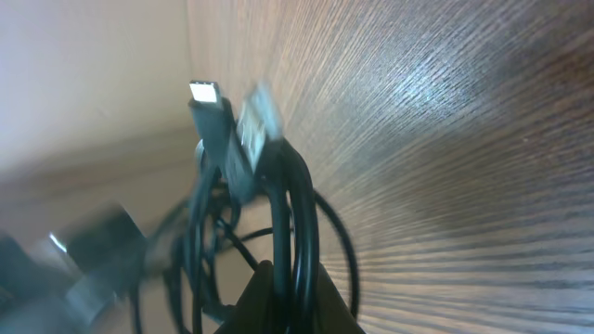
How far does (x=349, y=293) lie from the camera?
0.847 ft

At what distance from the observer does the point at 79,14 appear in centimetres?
51.3

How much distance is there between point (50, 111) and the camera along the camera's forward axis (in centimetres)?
69.5

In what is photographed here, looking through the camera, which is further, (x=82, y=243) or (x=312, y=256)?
(x=82, y=243)

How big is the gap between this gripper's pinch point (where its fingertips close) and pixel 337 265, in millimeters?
182

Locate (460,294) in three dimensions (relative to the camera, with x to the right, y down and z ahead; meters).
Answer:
(0.079, 0.061, 0.141)

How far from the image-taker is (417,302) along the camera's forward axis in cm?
17.3

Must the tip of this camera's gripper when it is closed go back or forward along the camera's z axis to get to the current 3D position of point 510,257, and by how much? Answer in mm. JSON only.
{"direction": "forward", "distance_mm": 18}

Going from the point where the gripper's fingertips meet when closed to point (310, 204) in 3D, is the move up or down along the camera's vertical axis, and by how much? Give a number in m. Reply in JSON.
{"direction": "up", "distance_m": 0.024}

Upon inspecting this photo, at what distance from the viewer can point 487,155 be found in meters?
0.110

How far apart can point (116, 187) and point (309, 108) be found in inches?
33.05

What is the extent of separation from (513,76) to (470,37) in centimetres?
2.0

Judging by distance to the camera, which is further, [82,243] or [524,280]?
[82,243]

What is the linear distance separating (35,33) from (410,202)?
26.34 inches

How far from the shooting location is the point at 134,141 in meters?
0.940

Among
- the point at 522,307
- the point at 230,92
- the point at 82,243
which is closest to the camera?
the point at 522,307

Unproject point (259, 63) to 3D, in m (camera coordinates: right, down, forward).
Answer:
(-0.035, -0.103, 0.303)

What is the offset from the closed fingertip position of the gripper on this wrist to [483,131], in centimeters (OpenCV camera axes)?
(6.9, -4.7, 1.4)

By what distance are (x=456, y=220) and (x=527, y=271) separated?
31 millimetres

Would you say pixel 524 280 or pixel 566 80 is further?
pixel 524 280

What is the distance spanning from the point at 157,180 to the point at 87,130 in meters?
0.226

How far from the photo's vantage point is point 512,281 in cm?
11.4

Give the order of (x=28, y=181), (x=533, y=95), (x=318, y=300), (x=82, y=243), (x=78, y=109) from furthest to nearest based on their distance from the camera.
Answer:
1. (x=28, y=181)
2. (x=78, y=109)
3. (x=82, y=243)
4. (x=533, y=95)
5. (x=318, y=300)

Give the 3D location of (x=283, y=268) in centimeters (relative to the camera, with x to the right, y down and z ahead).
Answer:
(-0.3, 2.6, 7.7)

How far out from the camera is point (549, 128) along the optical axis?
0.089m

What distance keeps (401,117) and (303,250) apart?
0.095 meters

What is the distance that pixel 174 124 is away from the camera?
94.3 centimetres
